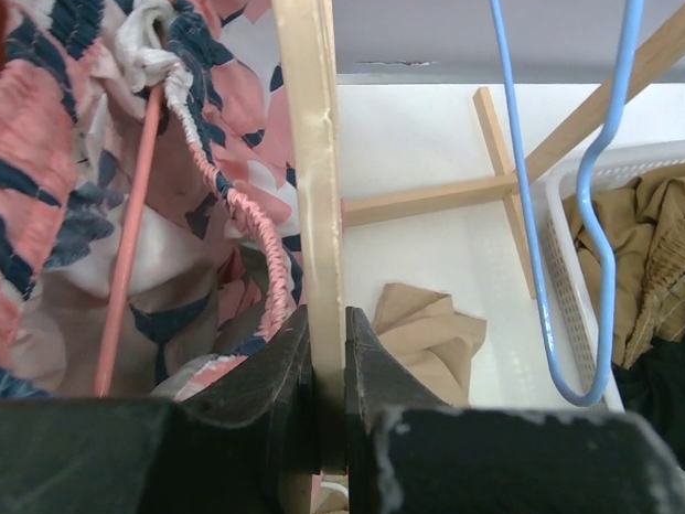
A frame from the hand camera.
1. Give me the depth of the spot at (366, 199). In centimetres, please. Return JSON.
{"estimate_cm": 53.1}
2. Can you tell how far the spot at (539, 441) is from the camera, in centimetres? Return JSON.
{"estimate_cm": 3.1}
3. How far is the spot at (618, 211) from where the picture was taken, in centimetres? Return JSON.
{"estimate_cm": 50.1}
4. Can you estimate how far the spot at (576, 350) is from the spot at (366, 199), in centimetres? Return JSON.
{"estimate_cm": 28.8}
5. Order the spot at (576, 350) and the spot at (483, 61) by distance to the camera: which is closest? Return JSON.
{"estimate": "spot at (576, 350)"}
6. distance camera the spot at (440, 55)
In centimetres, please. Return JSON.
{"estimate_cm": 62.0}
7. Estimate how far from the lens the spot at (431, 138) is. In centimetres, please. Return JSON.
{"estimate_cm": 60.4}
